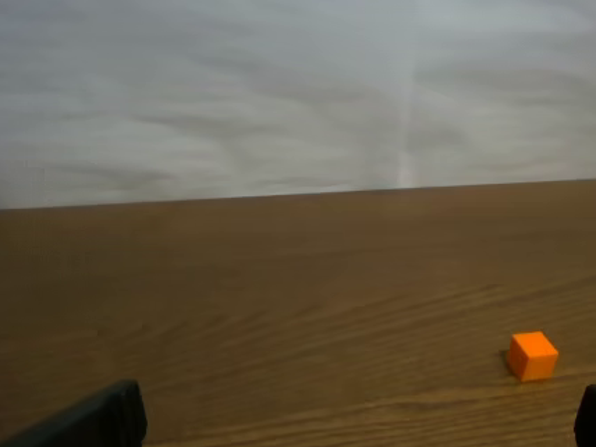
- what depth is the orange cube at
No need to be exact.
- 13 inches
